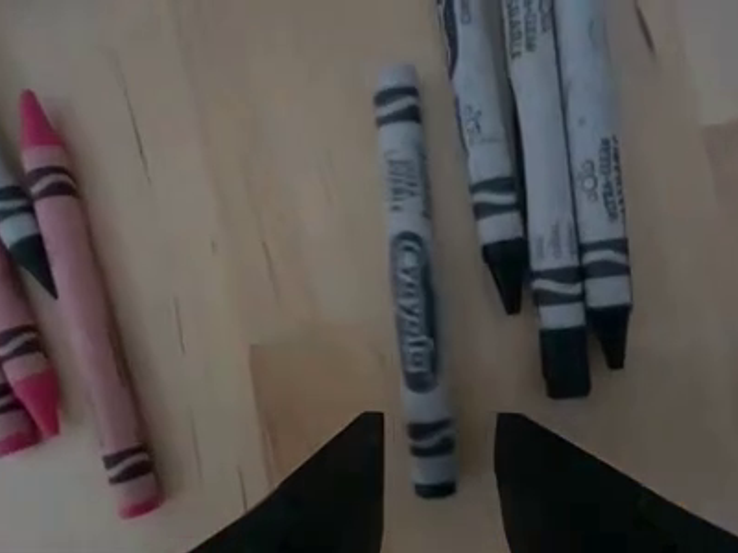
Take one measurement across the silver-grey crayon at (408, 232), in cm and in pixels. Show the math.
Physical size ~ 8.0 cm
Edges: (392, 68), (436, 497)
Size in pixels = sqrt((436 - 392)**2 + (497 - 68)**2) = 431 px
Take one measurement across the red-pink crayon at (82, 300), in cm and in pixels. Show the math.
Physical size ~ 9.1 cm
Edges: (26, 92), (141, 514)
Size in pixels = sqrt((141 - 26)**2 + (514 - 92)**2) = 437 px
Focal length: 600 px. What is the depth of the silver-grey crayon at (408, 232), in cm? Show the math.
Distance from the camera = focal length * physical size / size in pixels = 600 * 8.0 / 431 = 11.1 cm
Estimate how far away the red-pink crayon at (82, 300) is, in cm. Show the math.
Distance from the camera = focal length * physical size / size in pixels = 600 * 9.1 / 437 = 12.5 cm
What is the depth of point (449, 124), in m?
0.110
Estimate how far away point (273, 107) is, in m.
0.117
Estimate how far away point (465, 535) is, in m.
0.116
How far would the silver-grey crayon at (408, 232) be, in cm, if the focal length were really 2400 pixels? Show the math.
Distance from the camera = focal length * physical size / size in pixels = 2400 * 8.0 / 431 = 44.5 cm
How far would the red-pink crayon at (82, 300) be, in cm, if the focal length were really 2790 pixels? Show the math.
Distance from the camera = focal length * physical size / size in pixels = 2790 * 9.1 / 437 = 58.1 cm
